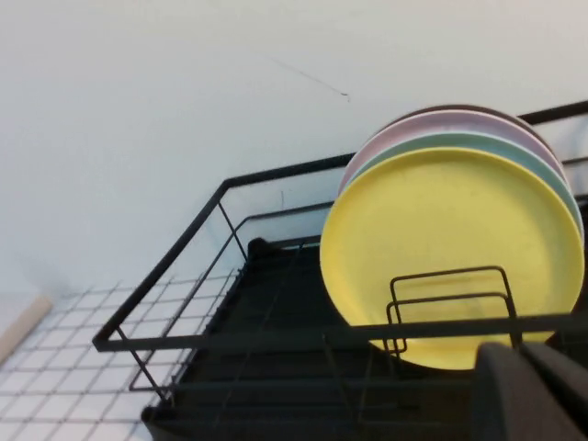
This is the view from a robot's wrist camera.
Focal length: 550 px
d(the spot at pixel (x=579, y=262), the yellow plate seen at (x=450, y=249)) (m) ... 0.08
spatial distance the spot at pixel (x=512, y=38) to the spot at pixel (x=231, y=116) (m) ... 0.27
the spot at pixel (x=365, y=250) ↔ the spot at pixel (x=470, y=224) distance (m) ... 0.08
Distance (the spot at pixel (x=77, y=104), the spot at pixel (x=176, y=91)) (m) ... 0.12
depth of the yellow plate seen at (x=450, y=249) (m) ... 0.40
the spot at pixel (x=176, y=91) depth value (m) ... 0.56
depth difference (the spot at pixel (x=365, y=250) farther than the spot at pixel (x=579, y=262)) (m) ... 0.07
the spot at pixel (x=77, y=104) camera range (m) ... 0.60
